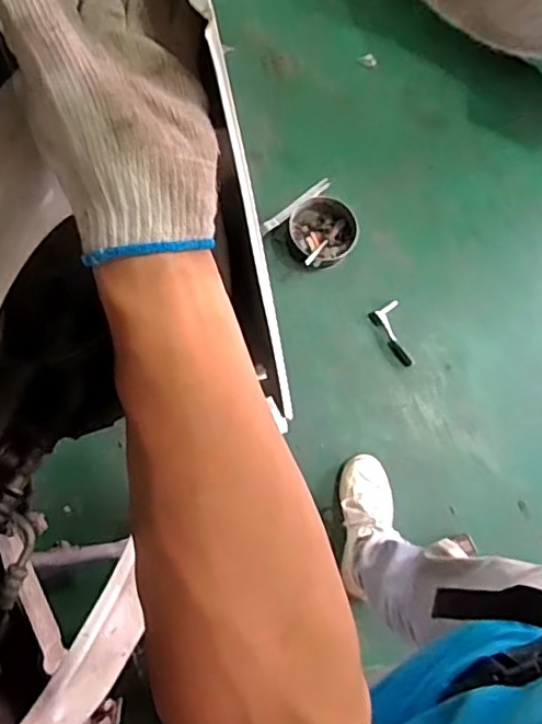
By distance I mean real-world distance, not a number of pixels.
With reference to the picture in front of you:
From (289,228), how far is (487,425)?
63.3 cm

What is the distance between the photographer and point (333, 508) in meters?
1.440

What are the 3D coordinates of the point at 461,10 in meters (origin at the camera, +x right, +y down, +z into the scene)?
(0.062, -0.117, 0.205)

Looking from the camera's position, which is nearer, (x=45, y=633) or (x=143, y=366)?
(x=143, y=366)

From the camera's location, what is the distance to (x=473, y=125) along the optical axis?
1.693 meters

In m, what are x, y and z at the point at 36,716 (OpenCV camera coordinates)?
(-0.192, 0.280, 0.553)

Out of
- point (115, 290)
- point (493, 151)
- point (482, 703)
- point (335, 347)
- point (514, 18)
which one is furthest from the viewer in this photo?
point (493, 151)

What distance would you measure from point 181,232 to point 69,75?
3.20 inches

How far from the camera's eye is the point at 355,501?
4.486 ft

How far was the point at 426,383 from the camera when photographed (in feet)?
4.985

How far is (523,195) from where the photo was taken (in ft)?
5.441

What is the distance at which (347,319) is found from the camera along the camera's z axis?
152.5 cm

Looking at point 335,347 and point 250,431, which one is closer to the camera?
point 250,431

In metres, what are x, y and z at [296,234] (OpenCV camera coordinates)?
(0.054, -0.311, 1.502)

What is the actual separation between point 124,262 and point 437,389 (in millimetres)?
1319

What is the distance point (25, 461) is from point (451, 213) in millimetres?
1363

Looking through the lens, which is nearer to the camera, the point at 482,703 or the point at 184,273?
the point at 184,273

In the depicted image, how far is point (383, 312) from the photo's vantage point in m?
1.517

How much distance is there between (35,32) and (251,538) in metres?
0.228

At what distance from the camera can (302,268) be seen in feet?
5.023

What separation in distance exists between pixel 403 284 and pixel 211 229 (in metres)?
1.279

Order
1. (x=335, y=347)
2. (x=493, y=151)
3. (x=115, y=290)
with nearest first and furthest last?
(x=115, y=290) < (x=335, y=347) < (x=493, y=151)

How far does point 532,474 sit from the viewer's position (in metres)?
1.515
